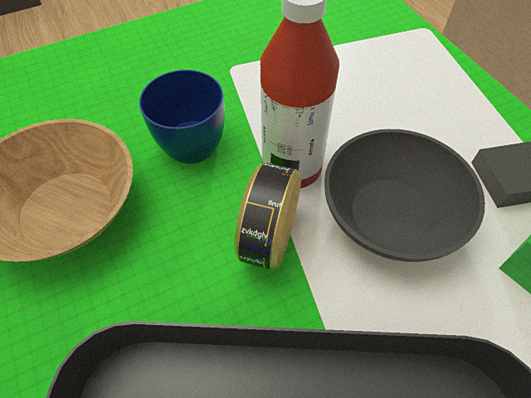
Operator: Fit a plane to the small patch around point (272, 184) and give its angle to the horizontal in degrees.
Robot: 4
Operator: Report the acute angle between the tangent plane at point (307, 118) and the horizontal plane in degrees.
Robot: 90
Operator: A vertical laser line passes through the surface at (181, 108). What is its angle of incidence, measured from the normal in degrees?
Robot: 75
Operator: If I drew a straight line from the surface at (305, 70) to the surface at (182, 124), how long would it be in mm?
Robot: 197
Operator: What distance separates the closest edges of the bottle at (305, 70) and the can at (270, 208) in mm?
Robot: 17
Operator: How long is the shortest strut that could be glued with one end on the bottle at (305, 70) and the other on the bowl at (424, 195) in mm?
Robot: 11
